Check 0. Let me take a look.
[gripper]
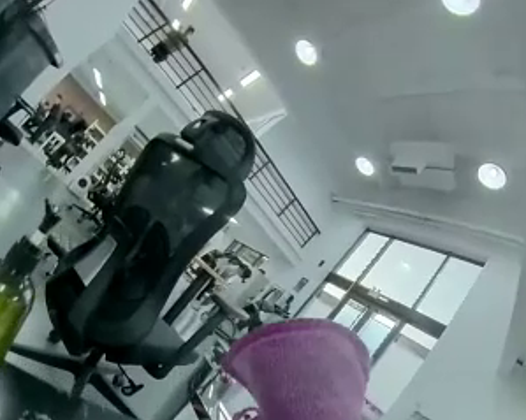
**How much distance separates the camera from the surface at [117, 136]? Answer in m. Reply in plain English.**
Maybe 4.91 metres.

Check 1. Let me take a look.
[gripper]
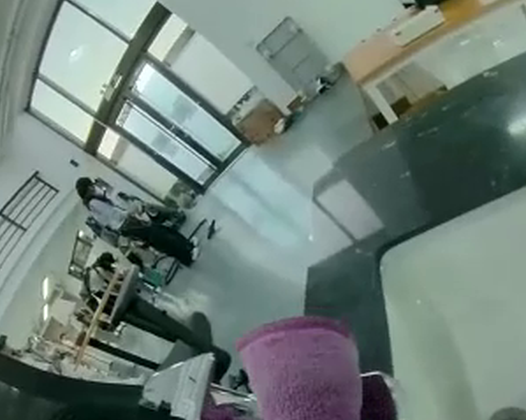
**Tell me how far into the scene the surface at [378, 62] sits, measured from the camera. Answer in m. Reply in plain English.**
I'd estimate 1.24 metres.

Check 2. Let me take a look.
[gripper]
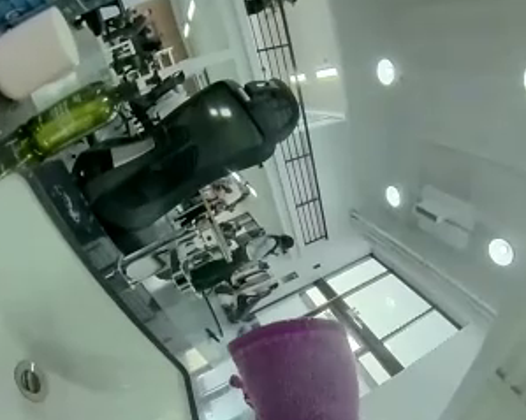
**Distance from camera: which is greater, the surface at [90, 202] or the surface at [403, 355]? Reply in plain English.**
the surface at [403, 355]

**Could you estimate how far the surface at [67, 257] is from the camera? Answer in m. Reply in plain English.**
About 0.33 metres.

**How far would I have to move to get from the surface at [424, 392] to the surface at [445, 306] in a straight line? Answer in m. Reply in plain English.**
They're about 2.27 metres apart.

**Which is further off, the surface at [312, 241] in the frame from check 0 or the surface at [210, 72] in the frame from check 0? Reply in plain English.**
the surface at [312, 241] in the frame from check 0

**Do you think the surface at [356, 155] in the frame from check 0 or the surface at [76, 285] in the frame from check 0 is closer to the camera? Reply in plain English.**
The nearer one is the surface at [76, 285] in the frame from check 0.

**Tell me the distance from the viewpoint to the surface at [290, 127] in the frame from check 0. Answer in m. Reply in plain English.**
The depth is 6.35 metres.

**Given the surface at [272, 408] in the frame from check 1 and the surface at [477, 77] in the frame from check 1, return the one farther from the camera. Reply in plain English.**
I think the surface at [477, 77] in the frame from check 1.

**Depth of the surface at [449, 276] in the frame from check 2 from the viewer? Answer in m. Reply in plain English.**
4.46 metres from the camera.

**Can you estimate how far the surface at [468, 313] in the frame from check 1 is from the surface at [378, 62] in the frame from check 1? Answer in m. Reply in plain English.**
That's roughly 1.34 metres.

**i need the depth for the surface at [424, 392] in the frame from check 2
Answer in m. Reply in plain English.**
I'd estimate 2.99 metres.

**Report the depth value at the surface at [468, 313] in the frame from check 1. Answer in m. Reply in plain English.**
Approximately 0.26 metres.

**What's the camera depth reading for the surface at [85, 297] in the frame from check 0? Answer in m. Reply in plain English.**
Roughly 0.70 metres from the viewpoint.

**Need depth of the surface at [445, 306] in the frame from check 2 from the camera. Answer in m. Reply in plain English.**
Looks like 4.56 metres.

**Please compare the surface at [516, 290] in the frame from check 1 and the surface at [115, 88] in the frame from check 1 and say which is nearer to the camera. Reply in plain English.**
Pretty sure it's the surface at [516, 290] in the frame from check 1.

